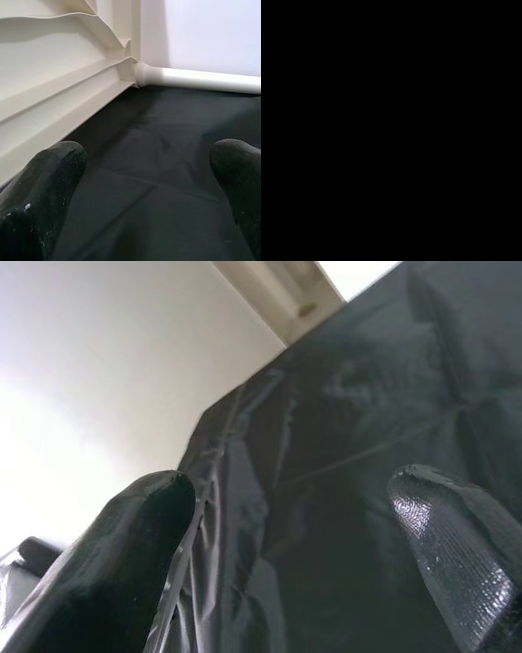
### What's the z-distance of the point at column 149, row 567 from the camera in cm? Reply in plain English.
That's 6.8 centimeters.

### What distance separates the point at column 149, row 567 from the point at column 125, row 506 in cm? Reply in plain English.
Just about 1.4 centimeters.

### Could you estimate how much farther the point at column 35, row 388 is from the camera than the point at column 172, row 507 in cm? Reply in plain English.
I'd say 73.2 centimeters.

